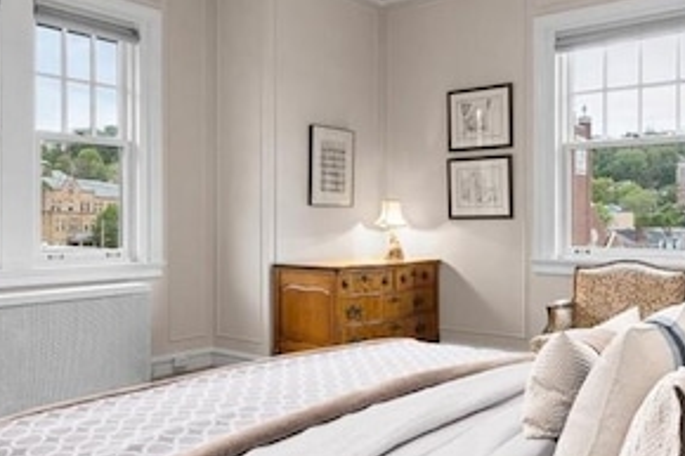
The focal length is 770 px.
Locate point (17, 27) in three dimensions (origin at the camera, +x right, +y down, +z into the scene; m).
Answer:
(-1.81, -1.12, 4.30)

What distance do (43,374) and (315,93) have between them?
8.46ft

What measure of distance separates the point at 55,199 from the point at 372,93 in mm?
2518

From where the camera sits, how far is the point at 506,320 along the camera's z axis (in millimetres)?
5353

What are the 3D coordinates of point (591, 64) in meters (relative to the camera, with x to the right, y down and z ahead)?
(1.65, -1.08, 5.10)

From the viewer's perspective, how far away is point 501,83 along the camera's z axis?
17.5 ft

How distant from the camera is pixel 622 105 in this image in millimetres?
4980

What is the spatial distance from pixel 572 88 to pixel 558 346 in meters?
3.96

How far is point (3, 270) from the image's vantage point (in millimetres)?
4222

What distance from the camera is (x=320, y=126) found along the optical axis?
5462mm

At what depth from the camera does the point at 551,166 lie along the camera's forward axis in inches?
205

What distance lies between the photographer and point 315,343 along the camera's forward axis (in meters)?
4.89

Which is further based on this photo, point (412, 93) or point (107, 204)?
point (412, 93)

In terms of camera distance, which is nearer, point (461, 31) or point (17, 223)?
point (17, 223)

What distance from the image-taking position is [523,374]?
89.1 inches

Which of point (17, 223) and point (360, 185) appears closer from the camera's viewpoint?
point (17, 223)

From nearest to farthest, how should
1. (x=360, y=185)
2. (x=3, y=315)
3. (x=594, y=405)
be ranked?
(x=594, y=405) → (x=3, y=315) → (x=360, y=185)

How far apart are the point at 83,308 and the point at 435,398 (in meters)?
2.91

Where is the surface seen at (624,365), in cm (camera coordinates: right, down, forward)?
(48, 23, 131)

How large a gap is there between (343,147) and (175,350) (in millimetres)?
1866

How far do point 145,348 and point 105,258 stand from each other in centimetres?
61

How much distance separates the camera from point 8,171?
13.9 feet

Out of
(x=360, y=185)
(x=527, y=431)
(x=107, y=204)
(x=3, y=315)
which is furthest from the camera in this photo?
(x=360, y=185)
